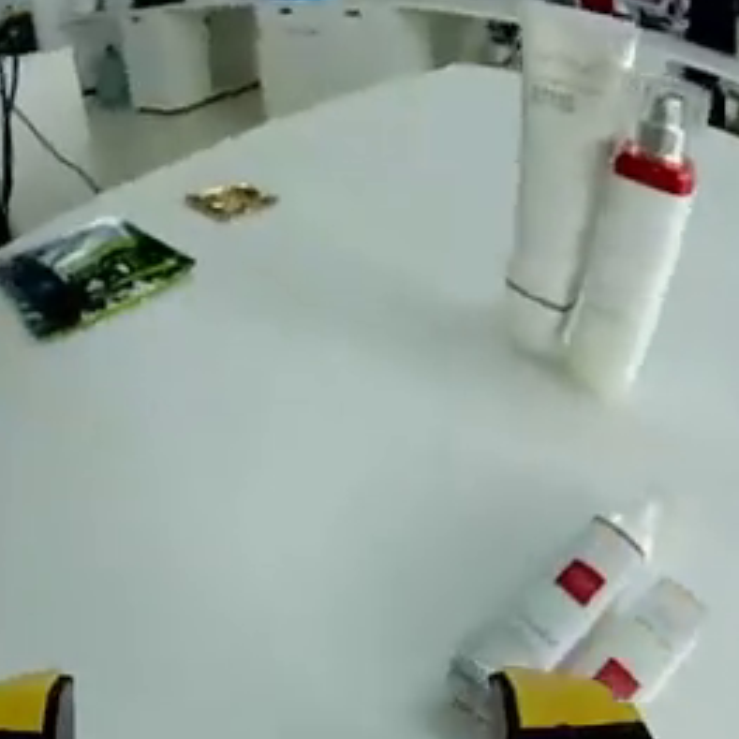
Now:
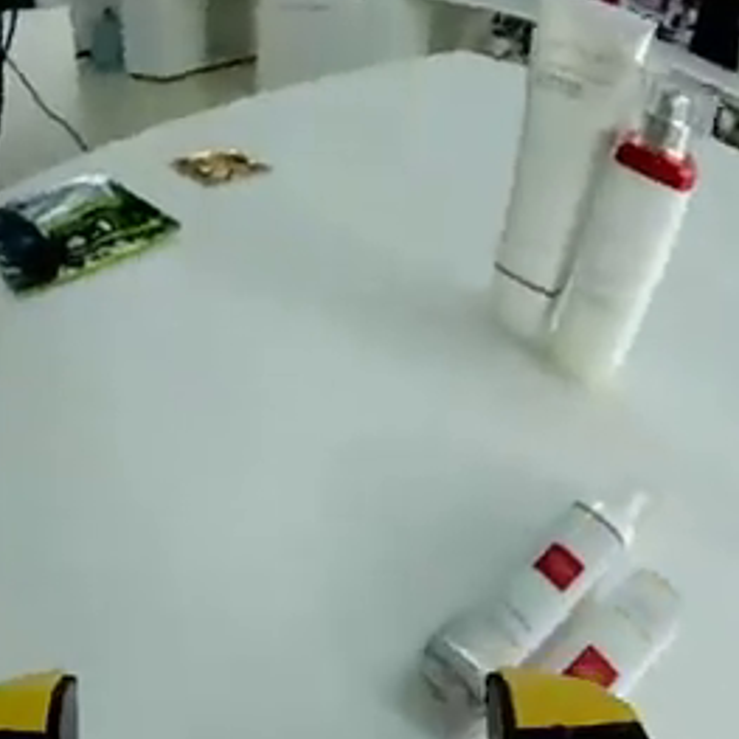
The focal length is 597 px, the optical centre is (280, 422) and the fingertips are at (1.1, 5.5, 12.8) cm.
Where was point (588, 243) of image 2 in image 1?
[594, 256]
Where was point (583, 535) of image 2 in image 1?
[603, 550]
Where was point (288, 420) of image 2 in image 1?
[310, 449]
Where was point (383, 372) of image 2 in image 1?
[401, 397]
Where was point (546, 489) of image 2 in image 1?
[563, 500]
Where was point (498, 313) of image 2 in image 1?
[511, 329]
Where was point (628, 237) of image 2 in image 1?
[632, 249]
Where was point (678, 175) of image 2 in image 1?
[677, 180]
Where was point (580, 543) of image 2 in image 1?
[600, 558]
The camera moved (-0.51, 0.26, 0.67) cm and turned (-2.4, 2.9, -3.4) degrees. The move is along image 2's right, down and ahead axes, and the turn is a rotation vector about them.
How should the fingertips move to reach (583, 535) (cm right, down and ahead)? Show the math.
Match in image 1: (603, 550)
Lens distortion: too large to triangulate
Depth by eye: about 18.8 cm
Right of the camera: about 10.6 cm
Down from the camera: about 4.0 cm
From the fingertips = (right, down, depth) - fingertips = (10.6, 4.0, 18.8) - (1.1, 5.5, 12.8) = (9.5, -1.5, 6.0) cm
Between the fingers? no
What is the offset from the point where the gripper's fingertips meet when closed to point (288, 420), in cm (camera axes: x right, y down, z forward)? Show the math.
Match in image 1: (310, 449)
Lens distortion: small
Corrected for the turn = (310, 449) rotated by (2.4, -2.9, 3.4) degrees = (279, 425)
Shift in x = 279 - 288 = -9 px, too small to triangulate
Depth by eye: about 26.7 cm
Right of the camera = (x - centre x) * depth / focal length = (288 - 280) * 26.7 / 597 = 0.4 cm
Down from the camera = (y - centre y) * depth / focal length = (420 - 422) * 26.7 / 597 = -0.1 cm
From the fingertips = (right, down, depth) - fingertips = (0.4, -0.1, 26.7) - (1.1, 5.5, 12.8) = (-0.7, -5.6, 13.9) cm
Between the fingers? no
